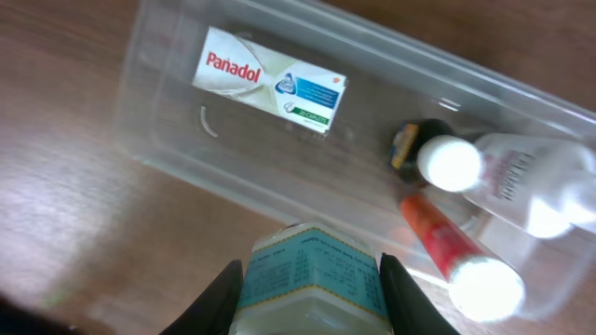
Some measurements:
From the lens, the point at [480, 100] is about 8.9 inches away.
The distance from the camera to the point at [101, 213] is 12.9 inches.
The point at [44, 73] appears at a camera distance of 12.1 inches.
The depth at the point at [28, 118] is 12.5 inches.
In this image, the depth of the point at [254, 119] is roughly 11.6 inches.
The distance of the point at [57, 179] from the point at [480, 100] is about 16.3 inches.
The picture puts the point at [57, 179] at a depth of 12.8 inches.
